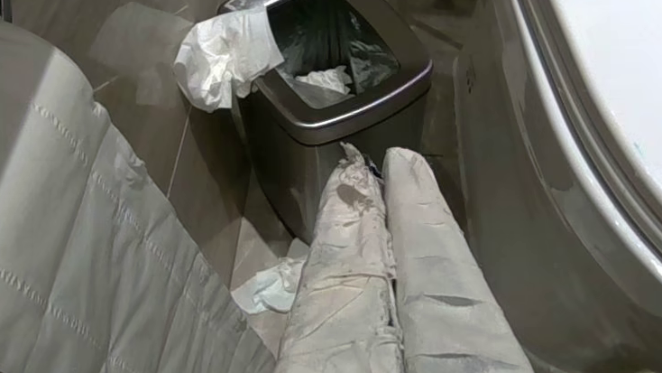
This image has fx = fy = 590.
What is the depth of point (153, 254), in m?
0.27
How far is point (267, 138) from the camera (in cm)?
63.7
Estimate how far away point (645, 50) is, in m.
0.38
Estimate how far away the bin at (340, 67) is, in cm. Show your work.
Actual span ≈ 22.3 cm
Edge pixels: (243, 139), (404, 20)
Apparent span = √((404 - 243)² + (139 - 20)²) = 200 px
Distance = focal length × actual span / apparent span = 590 × 22.3 / 200 = 65.8 cm
